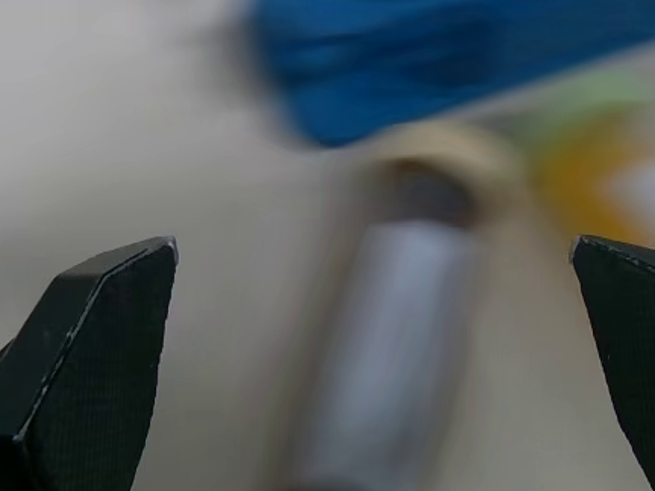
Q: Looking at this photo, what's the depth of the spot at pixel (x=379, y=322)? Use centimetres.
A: 12.7
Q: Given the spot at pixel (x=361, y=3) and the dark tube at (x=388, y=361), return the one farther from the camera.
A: spot at pixel (x=361, y=3)
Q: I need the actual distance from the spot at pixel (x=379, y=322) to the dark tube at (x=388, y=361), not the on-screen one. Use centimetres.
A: 0.9
